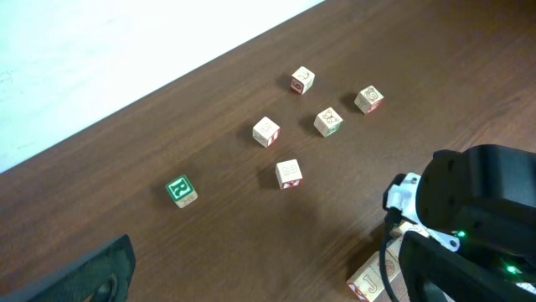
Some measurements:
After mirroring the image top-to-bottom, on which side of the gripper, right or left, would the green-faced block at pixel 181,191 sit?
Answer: left
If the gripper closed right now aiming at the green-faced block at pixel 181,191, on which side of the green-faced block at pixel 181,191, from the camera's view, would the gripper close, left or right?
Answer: right
